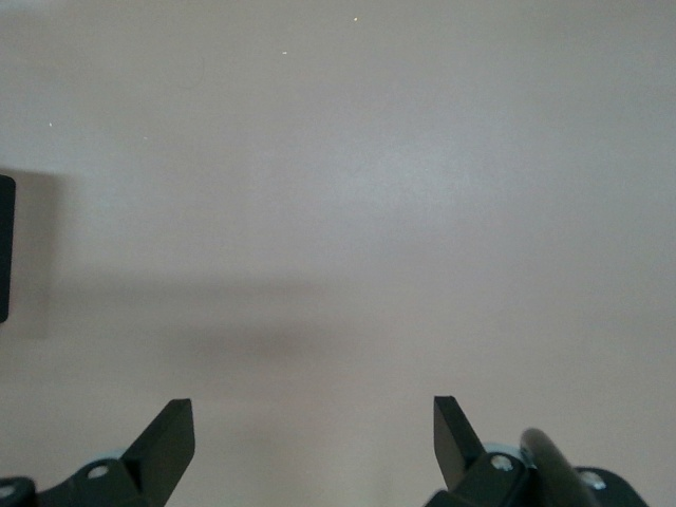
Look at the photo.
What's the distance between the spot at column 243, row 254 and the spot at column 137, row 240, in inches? 6.3 inches
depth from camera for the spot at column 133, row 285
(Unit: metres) 0.619 metres
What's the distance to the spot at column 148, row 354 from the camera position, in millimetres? 628 millimetres
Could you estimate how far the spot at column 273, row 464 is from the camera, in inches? 25.4 inches
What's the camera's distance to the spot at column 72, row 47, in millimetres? 588 millimetres
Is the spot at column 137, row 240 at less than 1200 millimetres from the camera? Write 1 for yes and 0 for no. 1
